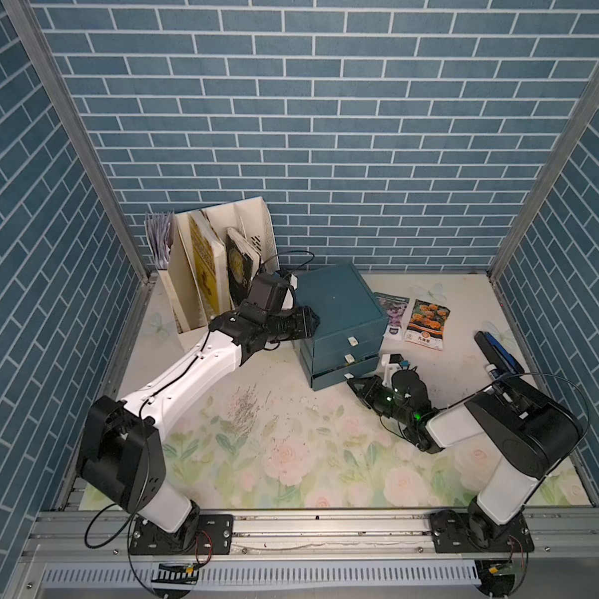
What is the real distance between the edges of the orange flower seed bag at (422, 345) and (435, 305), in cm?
15.4
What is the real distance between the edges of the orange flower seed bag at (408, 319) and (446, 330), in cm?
11.3
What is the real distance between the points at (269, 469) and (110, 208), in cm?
82.6
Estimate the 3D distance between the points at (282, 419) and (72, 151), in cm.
83.8
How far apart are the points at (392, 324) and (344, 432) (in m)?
0.357
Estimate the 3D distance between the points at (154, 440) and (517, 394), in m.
0.522
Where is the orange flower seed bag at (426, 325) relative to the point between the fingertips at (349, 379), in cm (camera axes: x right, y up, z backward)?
25.0, 12.7, -15.9
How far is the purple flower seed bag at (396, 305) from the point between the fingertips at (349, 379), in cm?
32.1
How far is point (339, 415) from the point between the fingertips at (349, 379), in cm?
9.2
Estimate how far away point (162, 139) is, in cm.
92.7
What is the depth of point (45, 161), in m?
0.807
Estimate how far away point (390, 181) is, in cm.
101.8
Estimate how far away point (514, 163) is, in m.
0.978
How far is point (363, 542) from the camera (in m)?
0.748
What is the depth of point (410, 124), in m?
0.898
